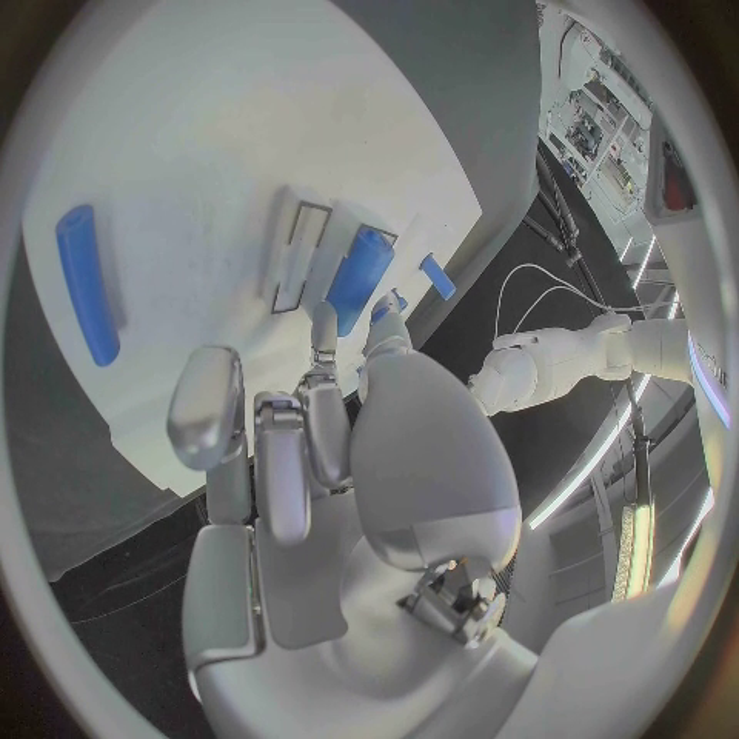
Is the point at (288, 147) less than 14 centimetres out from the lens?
yes

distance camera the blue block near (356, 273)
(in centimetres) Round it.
about 12 centimetres

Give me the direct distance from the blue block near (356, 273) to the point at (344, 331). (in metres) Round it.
about 0.04 metres

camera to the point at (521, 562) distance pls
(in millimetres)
about 1179 millimetres

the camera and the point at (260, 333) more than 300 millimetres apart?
no

